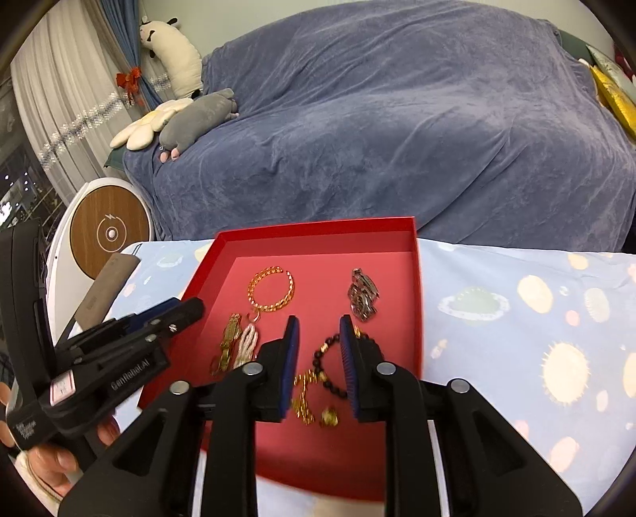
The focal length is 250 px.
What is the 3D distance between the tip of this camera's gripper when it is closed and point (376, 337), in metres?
0.098

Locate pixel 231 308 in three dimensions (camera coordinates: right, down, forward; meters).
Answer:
(-0.103, 0.060, 0.274)

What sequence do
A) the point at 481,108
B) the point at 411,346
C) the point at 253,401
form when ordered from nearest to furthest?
1. the point at 253,401
2. the point at 411,346
3. the point at 481,108

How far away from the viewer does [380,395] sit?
0.226 ft

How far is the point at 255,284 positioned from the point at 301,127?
57.1 centimetres

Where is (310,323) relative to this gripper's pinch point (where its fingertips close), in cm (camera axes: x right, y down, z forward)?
(-0.9, 2.8, 10.6)

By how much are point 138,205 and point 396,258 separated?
1.202m

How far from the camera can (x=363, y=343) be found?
97 millimetres

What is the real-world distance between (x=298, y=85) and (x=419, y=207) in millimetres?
752

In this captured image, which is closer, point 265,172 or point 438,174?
point 438,174

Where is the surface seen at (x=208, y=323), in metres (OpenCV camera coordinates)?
(-0.132, 0.078, 0.267)

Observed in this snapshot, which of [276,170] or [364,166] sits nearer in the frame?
[364,166]

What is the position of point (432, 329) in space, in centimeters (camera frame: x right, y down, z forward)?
(10.1, 6.3, 19.3)

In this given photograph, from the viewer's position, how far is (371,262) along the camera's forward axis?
0.263 m

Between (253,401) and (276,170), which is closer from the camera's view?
(253,401)

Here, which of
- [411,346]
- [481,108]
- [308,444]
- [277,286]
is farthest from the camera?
[481,108]

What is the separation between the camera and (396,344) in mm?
196

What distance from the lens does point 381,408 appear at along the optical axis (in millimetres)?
64

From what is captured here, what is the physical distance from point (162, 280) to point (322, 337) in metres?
0.294

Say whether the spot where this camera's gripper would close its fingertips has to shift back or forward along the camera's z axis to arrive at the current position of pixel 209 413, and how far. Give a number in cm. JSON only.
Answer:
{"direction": "back", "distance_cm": 6.7}

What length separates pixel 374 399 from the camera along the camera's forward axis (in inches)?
2.67

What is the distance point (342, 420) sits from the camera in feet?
0.541

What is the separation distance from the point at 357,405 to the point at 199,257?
35.7cm

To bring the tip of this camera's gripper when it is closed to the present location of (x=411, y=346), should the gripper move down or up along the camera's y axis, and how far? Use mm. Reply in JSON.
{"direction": "down", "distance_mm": 39}

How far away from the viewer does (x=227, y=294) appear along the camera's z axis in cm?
29.1

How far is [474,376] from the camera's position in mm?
153

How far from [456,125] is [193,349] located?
714 mm
